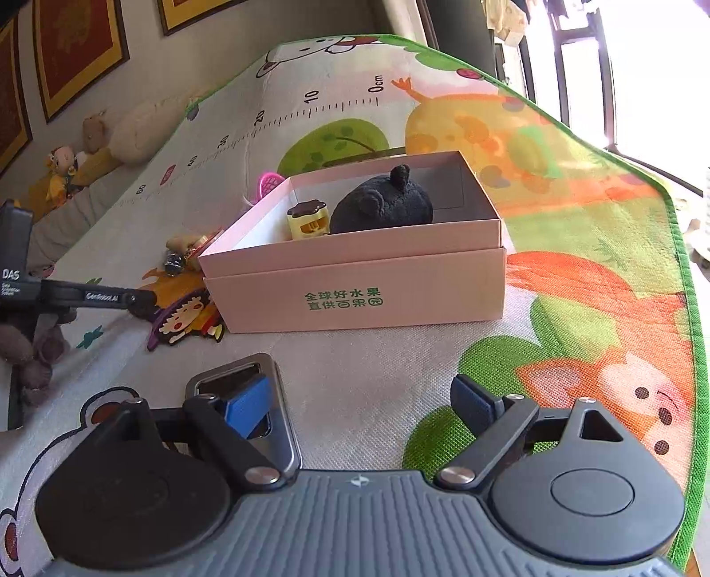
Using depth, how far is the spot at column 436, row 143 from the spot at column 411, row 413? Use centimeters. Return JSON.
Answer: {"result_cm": 34.9}
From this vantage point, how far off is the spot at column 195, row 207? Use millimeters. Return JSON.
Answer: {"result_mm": 508}
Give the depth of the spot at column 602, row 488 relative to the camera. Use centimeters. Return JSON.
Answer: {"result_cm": 4.1}
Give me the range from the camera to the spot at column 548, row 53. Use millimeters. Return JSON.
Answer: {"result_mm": 2064}
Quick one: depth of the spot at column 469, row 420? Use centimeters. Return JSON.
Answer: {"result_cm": 11.3}
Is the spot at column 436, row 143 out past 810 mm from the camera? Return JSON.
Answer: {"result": false}
